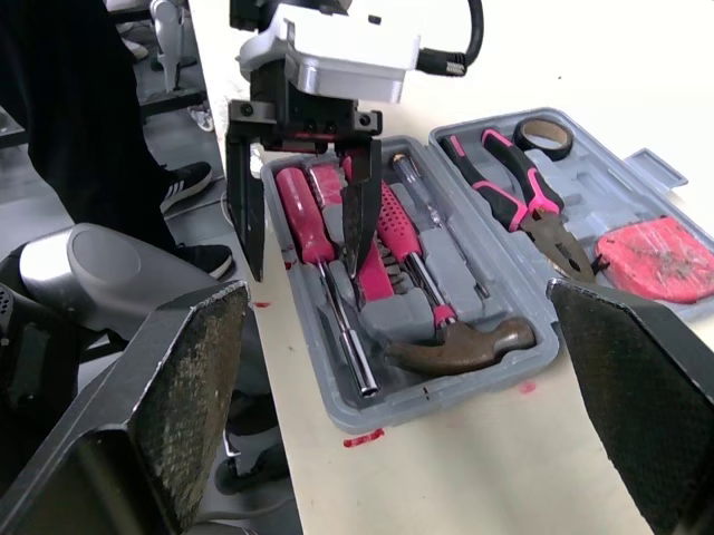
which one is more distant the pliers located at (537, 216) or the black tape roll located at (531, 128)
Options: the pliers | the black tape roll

the black tape roll

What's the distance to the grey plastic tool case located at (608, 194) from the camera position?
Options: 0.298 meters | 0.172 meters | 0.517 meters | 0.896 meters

0.298 meters

